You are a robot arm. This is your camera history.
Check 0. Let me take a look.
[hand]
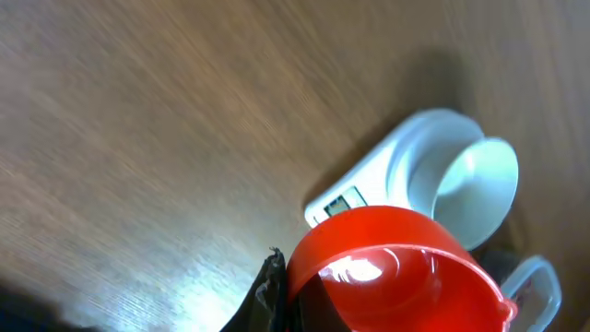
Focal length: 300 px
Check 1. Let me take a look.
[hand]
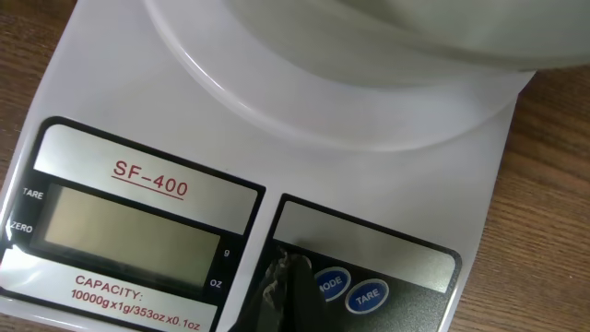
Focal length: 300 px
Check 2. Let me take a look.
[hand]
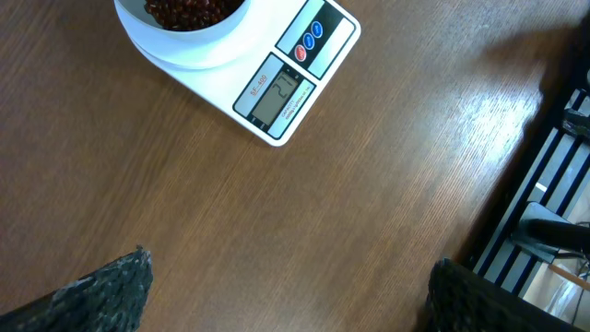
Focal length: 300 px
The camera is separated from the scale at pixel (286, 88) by 29 cm.
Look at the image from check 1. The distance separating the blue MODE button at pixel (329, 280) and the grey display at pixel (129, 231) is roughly 7 cm.
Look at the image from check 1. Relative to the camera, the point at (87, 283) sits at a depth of 9 cm.
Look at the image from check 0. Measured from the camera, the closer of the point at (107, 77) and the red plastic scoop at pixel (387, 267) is the red plastic scoop at pixel (387, 267).
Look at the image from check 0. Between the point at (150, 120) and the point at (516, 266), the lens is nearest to the point at (150, 120).
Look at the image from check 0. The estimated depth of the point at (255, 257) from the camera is 32 cm.
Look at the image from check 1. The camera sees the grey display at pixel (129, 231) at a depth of 9 cm.
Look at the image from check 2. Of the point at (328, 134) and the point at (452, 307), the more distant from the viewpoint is the point at (328, 134).
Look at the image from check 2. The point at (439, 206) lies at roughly 32 cm from the camera.
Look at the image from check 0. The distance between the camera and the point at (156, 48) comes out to 23 cm.
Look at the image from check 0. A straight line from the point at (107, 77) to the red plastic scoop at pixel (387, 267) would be 24 cm long.
